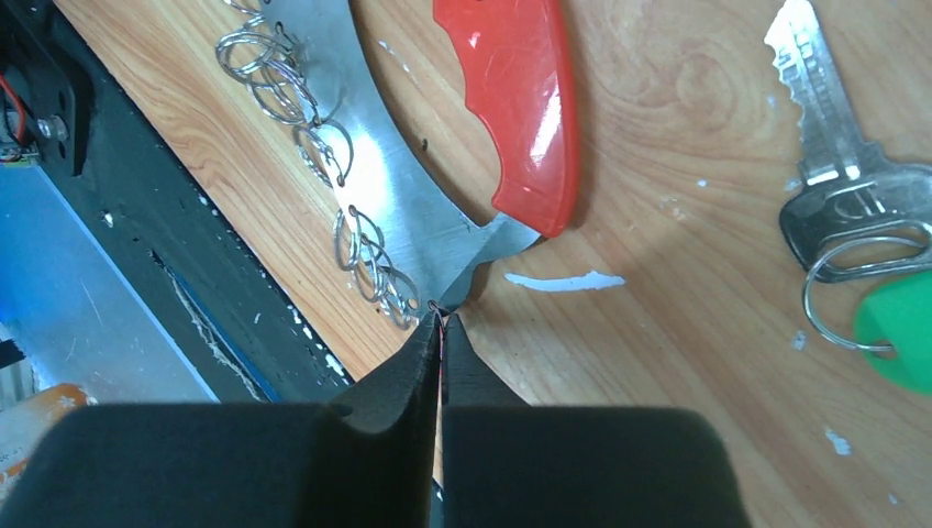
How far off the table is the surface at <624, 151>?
0.0 centimeters
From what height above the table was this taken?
11.2 centimeters
